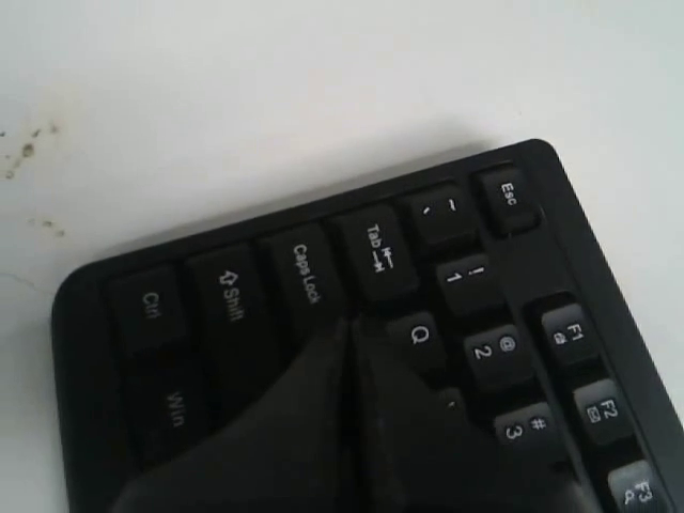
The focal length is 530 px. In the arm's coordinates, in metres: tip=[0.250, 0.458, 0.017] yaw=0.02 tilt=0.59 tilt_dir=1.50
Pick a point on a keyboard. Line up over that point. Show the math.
Keyboard: pixel (513, 192)
Where the gripper would land: (339, 378)
Error right in the picture ≈ 0.044 m
Error up in the picture ≈ 0.049 m
Picture right, in the arm's axes = (cos(yaw), sin(yaw)) = (cos(0.02), sin(0.02)) = (1.000, 0.020)
Picture up, in the arm's axes = (-sin(yaw), cos(yaw)) = (-0.020, 1.000)
Move = error right × picture right + error up × picture up = 0.044 × (1.000, 0.020) + 0.049 × (-0.020, 1.000) = (0.043, 0.050) m
New position = tip + move = (0.250, 0.458) + (0.043, 0.050) = (0.293, 0.508) m
Distance to move = √(0.043² + 0.050²) = 0.066 m
Already lined up (within 0.02 m)? 0.066 ≥ 0.02, so no
